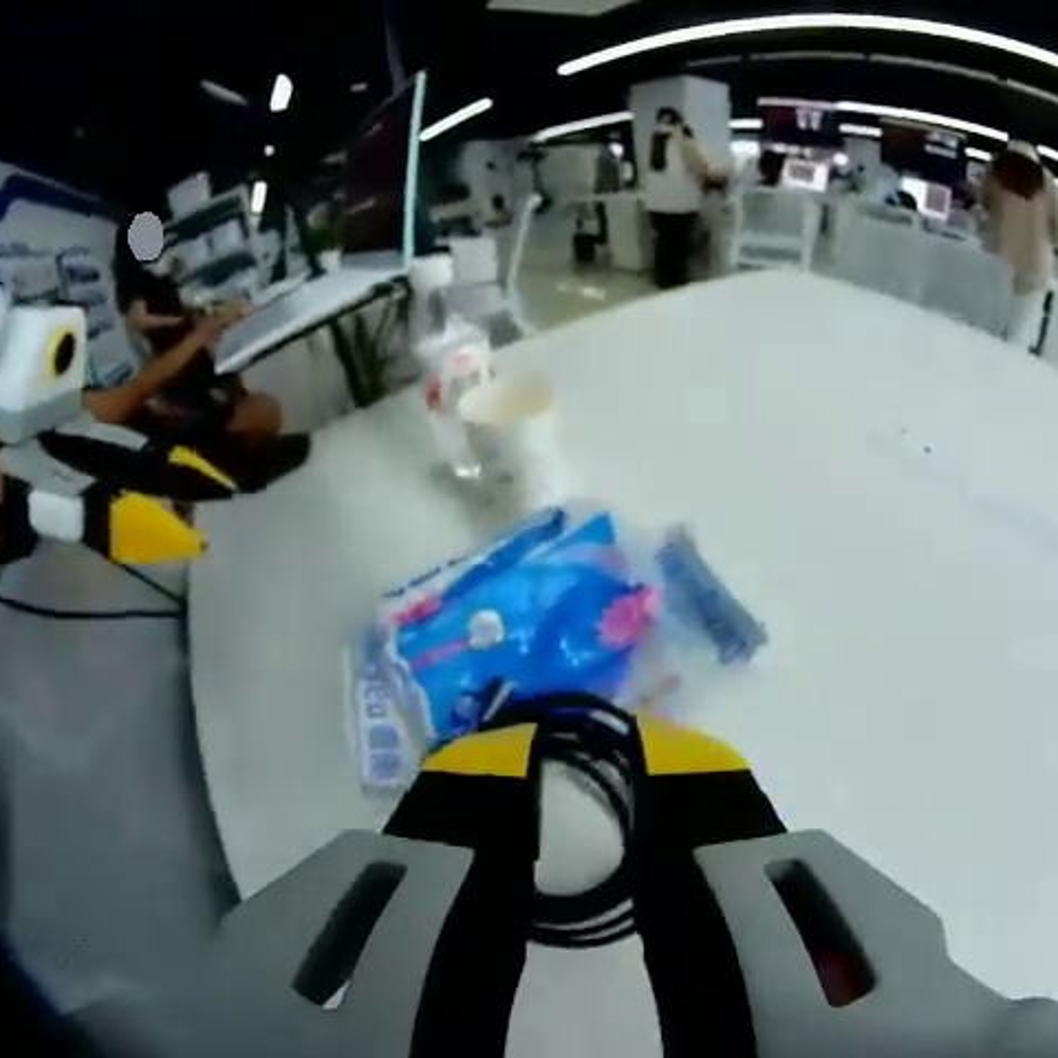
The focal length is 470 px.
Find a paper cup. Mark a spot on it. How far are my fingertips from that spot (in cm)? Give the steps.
Where the fingertips would meet: at (610, 707), depth: about 12.8 cm
Paper cup: at (527, 446), depth: about 28.9 cm
Ahead = object depth - fingertip depth = 28.9 - 12.8 = 16.1 cm
Right of the fingertips: about -3.8 cm
Down from the fingertips: about -9.9 cm
Straight-line distance = sqrt(ahead^2 + right^2 + down^2) = sqrt(16.1^2 + (-3.8)^2 + (-9.9)^2) = 19.3 cm
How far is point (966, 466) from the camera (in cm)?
31.0
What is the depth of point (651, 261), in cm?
337.7
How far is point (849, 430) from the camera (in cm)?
36.8
